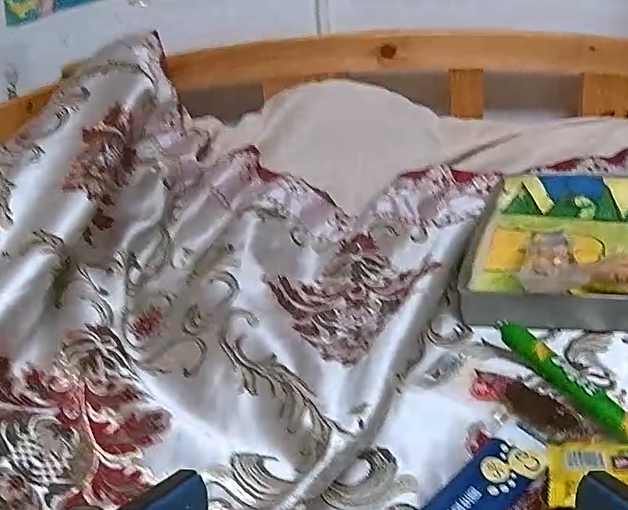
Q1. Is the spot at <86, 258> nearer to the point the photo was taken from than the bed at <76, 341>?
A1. Nope

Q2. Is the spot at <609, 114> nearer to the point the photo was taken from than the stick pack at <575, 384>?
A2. Nope

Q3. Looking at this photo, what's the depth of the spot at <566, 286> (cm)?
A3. 40.1 cm

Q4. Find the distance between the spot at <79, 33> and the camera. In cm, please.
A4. 85.1 cm

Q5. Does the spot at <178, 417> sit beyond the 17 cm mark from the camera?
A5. Yep

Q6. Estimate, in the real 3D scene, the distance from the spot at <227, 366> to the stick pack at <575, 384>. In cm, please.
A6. 23.0 cm

